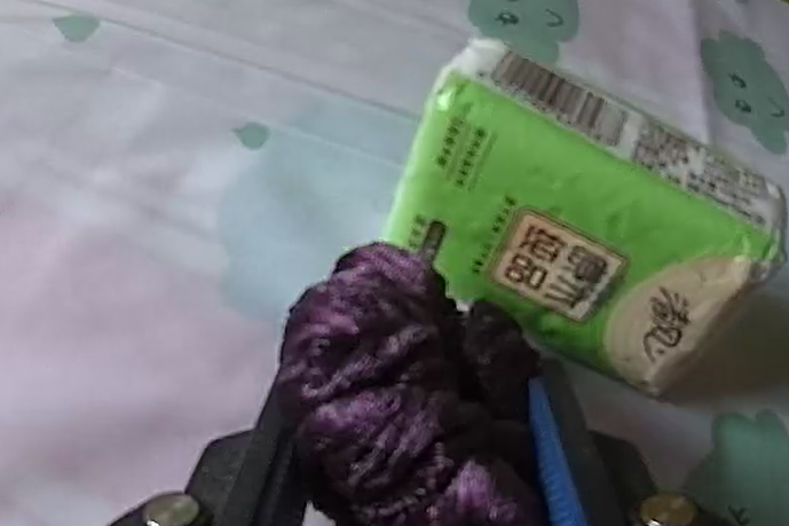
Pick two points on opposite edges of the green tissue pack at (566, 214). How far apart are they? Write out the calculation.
Actual span ≈ 6.8 cm
Edges: (412, 138), (743, 303)
Apparent span = √((743 - 412)² + (303 - 138)²) = 370 px
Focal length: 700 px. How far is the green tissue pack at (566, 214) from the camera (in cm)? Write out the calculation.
Distance = focal length · actual span / apparent span = 700 · 6.8 / 370 = 12.9 cm
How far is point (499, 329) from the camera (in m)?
0.116
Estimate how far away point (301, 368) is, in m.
0.100
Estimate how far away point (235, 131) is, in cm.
16.8
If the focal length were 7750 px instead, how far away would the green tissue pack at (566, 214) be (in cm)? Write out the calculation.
Distance = focal length · actual span / apparent span = 7750 · 6.8 / 370 = 142.4 cm
